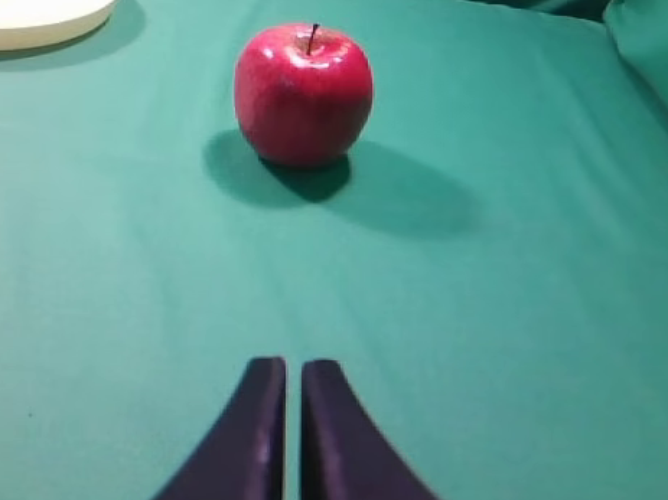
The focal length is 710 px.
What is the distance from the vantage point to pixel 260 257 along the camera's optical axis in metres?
0.349

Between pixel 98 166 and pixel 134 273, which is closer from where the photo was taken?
pixel 134 273

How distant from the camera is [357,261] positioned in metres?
0.357

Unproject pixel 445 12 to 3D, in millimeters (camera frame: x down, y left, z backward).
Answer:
(-212, -99, -632)

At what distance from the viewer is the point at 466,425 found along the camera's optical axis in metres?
0.292

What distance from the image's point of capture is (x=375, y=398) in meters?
0.295

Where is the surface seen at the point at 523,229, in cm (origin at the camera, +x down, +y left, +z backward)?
(-1.1, -10.3, -39.9)

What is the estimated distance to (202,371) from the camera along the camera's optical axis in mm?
291

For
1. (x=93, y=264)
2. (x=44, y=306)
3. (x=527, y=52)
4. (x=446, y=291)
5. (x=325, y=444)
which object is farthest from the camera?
(x=527, y=52)

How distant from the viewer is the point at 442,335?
1.075ft

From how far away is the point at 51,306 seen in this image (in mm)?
304

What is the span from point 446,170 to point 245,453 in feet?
1.191

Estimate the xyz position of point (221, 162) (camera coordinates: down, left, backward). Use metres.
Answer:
(-0.051, 0.065, -0.405)

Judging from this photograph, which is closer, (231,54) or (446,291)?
(446,291)

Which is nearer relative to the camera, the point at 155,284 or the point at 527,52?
the point at 155,284

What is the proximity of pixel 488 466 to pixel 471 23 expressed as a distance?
1.454ft

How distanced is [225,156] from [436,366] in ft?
0.586

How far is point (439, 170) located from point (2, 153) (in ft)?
0.824

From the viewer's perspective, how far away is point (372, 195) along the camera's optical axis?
0.403 metres

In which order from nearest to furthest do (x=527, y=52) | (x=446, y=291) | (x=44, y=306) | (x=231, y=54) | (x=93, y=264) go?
(x=44, y=306)
(x=93, y=264)
(x=446, y=291)
(x=231, y=54)
(x=527, y=52)

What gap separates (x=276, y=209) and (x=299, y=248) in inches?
1.29

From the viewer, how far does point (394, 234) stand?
0.379m

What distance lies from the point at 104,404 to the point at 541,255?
0.233 meters
